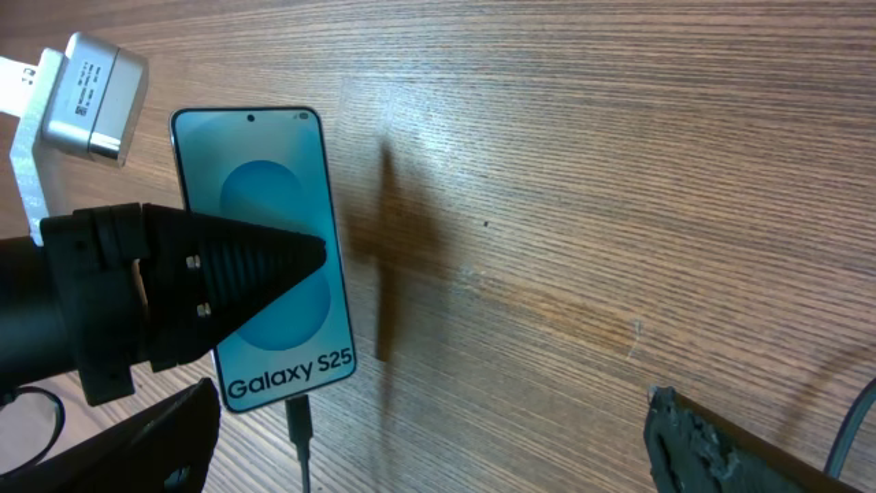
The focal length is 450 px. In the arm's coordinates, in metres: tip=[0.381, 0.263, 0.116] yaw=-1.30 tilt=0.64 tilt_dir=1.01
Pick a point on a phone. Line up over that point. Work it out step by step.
Phone: pixel (303, 322)
Spot straight below the gripper: (554, 328)
Error right in the image ≈ -0.113 m
Error up in the image ≈ 0.000 m
Image right, in the arm's axes = (cos(yaw), sin(yaw)) = (cos(-1.30), sin(-1.30)) = (0.267, -0.964)
Image up, in the arm's axes = (-sin(yaw), cos(yaw)) = (0.964, 0.267)
Move = error right × image right + error up × image up = -0.113 × (0.267, -0.964) + 0.000 × (0.964, 0.267) = (-0.030, 0.109) m
Goal = tip + move = (0.381, 0.263) + (-0.030, 0.109) = (0.351, 0.372) m
Distance to move = √((-0.030)² + 0.109²) = 0.113 m
Lined up before the move (within 0.02 m)? 0.113 ≥ 0.02, so no
